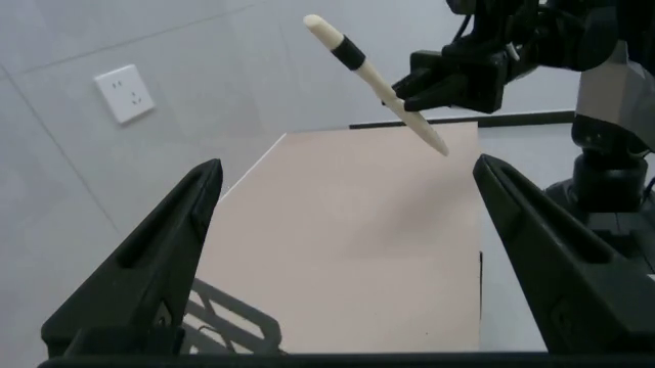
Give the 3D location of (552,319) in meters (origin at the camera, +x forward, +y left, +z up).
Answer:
(0.091, -0.062, -0.036)

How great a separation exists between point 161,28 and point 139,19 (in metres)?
0.057

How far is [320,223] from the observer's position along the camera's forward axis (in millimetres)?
748

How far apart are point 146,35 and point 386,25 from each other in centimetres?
144.9

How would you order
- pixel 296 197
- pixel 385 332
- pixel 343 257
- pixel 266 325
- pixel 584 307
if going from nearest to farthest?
pixel 584 307, pixel 266 325, pixel 385 332, pixel 343 257, pixel 296 197

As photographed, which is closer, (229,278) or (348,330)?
(348,330)

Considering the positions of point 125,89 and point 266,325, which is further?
point 125,89

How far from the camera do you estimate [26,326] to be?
0.508m

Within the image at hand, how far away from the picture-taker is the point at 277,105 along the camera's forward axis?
4.098ft

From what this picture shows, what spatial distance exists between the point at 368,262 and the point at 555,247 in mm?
528

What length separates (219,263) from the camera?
0.701m

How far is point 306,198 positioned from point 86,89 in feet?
1.632

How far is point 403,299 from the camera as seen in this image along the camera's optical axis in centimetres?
51.9

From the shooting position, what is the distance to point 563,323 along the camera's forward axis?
87mm

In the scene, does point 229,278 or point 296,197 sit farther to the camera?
point 296,197

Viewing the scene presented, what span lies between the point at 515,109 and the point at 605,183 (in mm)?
1886

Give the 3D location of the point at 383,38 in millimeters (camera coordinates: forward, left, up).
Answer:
(1893, -319, 854)

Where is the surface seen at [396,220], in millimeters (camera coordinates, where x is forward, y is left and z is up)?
(695, -144, -64)

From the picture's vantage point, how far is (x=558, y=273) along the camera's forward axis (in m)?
0.089

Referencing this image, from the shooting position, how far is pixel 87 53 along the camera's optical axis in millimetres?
614

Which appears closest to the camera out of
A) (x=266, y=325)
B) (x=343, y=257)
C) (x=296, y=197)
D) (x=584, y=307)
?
(x=584, y=307)

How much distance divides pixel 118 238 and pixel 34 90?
0.934 feet

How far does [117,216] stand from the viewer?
0.649 metres
